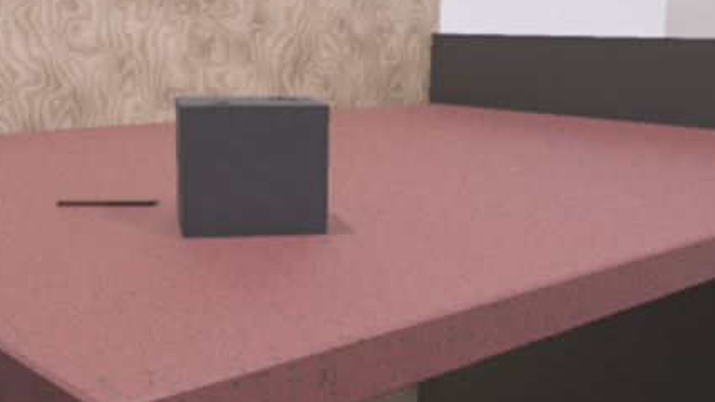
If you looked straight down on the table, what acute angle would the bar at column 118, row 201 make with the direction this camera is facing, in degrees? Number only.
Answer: 81
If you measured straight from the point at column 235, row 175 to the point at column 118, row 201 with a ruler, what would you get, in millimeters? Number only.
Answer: 125
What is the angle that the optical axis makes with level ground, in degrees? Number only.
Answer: 11
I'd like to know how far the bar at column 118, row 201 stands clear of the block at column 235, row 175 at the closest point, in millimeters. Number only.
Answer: 40
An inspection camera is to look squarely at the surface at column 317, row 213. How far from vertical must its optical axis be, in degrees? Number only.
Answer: 90
